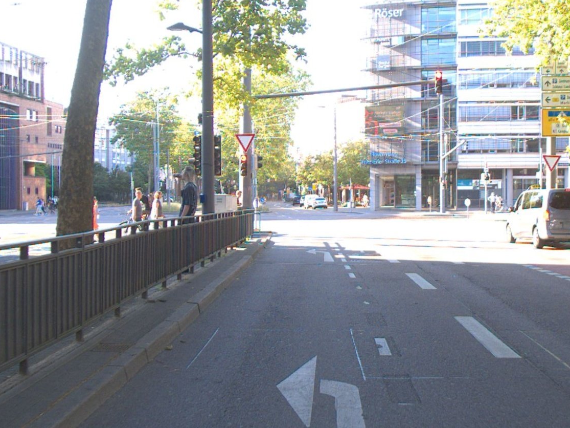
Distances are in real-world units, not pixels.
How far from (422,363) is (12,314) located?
142 inches

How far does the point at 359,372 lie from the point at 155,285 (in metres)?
4.57

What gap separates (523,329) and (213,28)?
13376mm

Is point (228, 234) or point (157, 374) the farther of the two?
point (228, 234)

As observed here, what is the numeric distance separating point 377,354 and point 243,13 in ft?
47.7

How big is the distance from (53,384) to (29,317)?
552mm

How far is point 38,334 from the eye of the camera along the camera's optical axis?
270 inches

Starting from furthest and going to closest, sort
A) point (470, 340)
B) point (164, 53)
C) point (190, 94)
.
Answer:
point (190, 94)
point (164, 53)
point (470, 340)

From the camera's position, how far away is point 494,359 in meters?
7.91

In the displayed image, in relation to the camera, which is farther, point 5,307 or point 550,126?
point 550,126

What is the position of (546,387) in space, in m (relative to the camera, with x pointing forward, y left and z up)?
(6.70, -2.16, -1.37)

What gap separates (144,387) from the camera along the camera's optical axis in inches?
267

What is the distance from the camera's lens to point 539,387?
6.72 m

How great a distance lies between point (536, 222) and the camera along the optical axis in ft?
87.0

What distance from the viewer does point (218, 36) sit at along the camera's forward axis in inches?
787

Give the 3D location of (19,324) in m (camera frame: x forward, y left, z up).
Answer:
(6.40, 1.98, -0.79)

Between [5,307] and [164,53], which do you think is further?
[164,53]

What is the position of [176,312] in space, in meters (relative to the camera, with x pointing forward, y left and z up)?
(9.98, 1.29, -1.11)

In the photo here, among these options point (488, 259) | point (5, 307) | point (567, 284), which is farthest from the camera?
point (488, 259)

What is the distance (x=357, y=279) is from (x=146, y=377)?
8.68 m

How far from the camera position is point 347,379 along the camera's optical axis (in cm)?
716

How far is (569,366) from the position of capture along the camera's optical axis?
757 cm

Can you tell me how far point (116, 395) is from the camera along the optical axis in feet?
21.3
